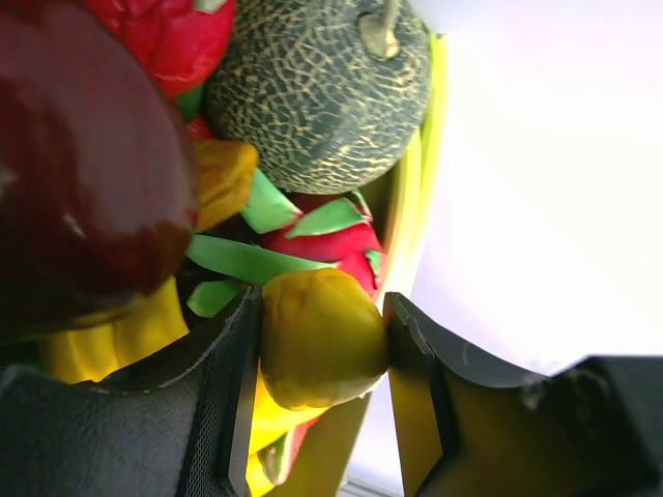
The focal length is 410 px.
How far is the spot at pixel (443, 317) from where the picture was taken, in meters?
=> roughly 0.479 m
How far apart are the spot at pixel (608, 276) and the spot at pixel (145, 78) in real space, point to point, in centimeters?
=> roughly 40.9 cm
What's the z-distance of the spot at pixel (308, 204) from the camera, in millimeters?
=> roughly 234 mm
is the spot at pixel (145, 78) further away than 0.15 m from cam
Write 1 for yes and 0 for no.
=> 0
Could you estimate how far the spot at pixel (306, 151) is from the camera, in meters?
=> roughly 0.185 m
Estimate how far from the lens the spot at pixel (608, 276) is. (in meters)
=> roughly 0.369 m
